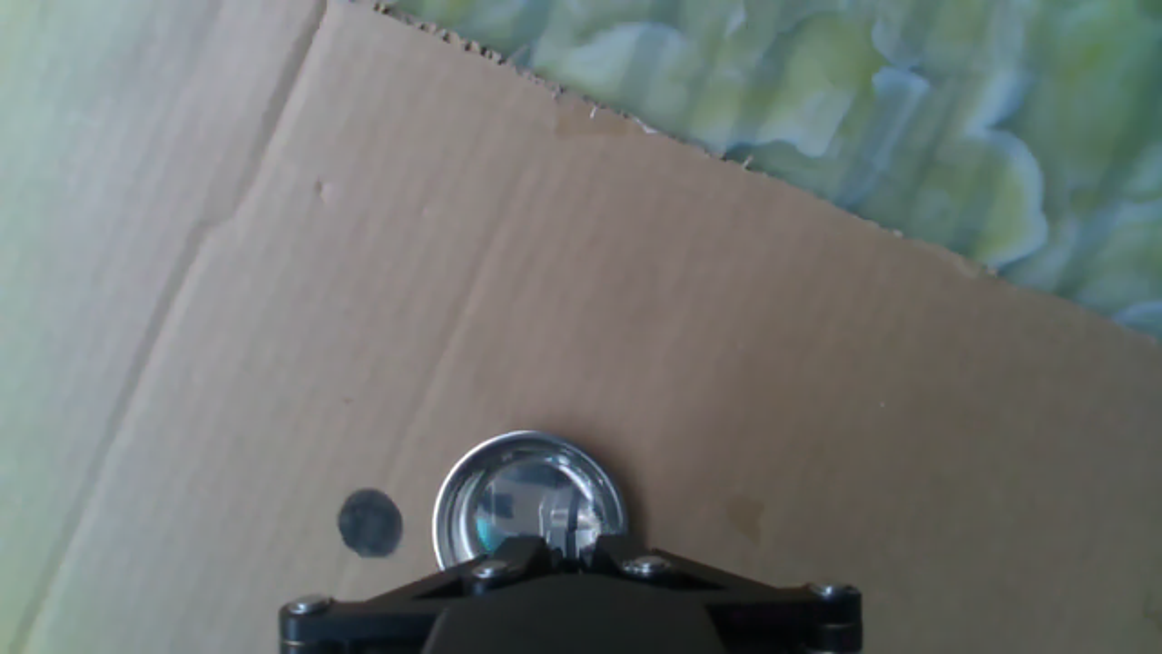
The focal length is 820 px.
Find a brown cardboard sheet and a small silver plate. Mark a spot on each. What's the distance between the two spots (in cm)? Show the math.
Brown cardboard sheet: at (865, 418), depth ≈ 26.7 cm
Small silver plate: at (527, 487), depth ≈ 25.6 cm
Difference across the image ≈ 11.1 cm
Depth difference = 26.7 − 25.6 = 1.1 cm
Distance = √(difference across the image² + depth difference²) = √(11.1² + 1.1²) = 11.2 cm
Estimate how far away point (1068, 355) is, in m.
0.268
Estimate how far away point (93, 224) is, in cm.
26.6
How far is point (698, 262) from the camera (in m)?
0.266
